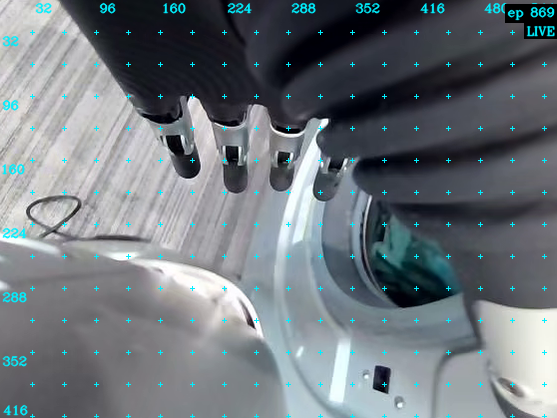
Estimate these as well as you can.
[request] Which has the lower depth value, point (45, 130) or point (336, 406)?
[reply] point (336, 406)
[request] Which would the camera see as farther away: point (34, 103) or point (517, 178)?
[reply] point (34, 103)
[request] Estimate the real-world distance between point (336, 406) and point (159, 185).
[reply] 496 mm
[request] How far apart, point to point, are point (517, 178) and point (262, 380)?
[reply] 199 mm
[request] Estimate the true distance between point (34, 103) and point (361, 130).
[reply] 689 mm
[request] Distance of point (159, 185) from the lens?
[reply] 596 mm
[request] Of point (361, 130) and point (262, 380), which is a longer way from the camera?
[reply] point (262, 380)
